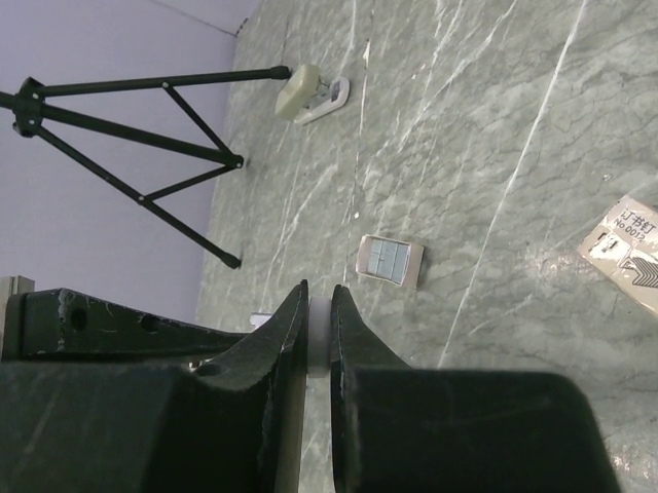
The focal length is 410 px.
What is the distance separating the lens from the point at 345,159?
38.8cm

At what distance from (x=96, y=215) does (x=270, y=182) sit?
399 millimetres

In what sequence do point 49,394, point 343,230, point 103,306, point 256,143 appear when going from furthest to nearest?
point 256,143 → point 343,230 → point 103,306 → point 49,394

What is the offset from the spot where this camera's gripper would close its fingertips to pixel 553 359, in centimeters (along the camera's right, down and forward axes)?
(11.0, 3.7, 4.3)

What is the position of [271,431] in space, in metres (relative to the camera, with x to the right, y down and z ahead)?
(-0.009, 0.025, 0.055)

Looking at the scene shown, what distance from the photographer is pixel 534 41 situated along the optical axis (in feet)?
0.76

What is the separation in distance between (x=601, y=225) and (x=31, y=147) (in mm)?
838

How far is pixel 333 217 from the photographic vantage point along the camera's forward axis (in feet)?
1.28

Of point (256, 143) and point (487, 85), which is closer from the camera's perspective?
point (487, 85)

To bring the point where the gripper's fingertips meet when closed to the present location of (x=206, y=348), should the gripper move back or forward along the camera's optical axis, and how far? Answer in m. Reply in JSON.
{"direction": "forward", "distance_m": 0.033}

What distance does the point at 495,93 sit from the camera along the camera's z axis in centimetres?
24.8

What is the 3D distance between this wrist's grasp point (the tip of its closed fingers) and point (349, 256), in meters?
0.21

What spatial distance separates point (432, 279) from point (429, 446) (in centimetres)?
24.5

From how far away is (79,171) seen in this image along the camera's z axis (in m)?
0.72

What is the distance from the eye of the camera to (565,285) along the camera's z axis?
0.19 meters

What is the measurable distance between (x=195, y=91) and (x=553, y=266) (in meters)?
0.82

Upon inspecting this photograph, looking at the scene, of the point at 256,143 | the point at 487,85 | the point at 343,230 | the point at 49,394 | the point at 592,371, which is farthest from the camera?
the point at 256,143

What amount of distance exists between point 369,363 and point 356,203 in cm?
28.7

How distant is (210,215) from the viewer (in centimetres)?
79.3

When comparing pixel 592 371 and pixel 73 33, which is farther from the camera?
pixel 73 33

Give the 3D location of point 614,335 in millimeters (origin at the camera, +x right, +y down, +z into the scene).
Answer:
(120, 39, 173)

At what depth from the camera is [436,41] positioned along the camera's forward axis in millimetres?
303

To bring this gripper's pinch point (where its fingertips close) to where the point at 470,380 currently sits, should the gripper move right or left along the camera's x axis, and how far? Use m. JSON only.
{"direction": "right", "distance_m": 0.016}

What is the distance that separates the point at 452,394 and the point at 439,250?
0.24 m

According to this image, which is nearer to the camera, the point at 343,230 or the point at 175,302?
the point at 343,230

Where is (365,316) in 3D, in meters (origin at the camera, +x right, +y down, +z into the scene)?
(0.023, 0.058, 0.323)

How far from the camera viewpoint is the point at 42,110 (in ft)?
1.61
